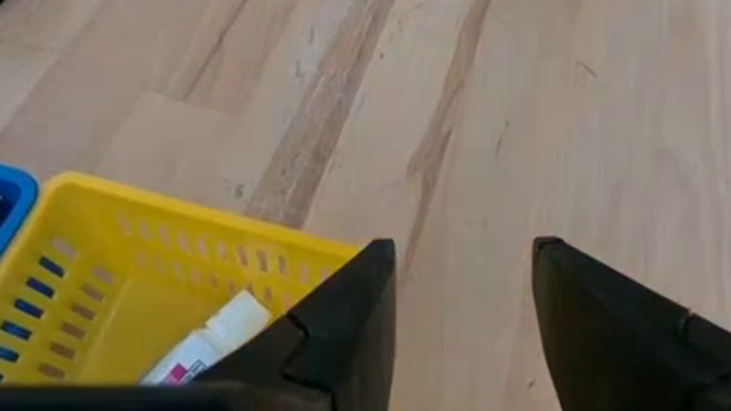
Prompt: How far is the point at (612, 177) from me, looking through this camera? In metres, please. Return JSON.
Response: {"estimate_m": 0.261}

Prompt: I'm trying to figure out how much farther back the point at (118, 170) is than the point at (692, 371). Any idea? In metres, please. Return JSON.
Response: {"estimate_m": 0.202}

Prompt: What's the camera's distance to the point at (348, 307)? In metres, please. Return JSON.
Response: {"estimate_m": 0.077}

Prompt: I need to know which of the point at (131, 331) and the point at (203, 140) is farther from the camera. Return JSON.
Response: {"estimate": "point at (203, 140)"}

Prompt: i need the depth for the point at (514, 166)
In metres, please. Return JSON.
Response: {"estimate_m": 0.263}

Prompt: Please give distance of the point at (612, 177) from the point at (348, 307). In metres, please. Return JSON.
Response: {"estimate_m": 0.216}

